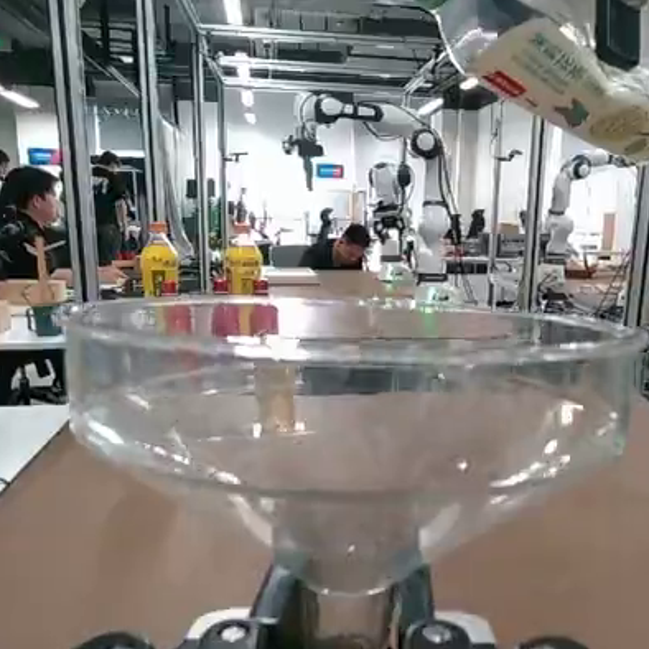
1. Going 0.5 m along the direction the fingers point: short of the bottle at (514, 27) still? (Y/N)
N
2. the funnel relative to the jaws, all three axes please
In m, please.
right by 0.006, up by 0.049, back by 0.052
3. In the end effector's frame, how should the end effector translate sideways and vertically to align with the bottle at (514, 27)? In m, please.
right by 0.077, up by 0.222
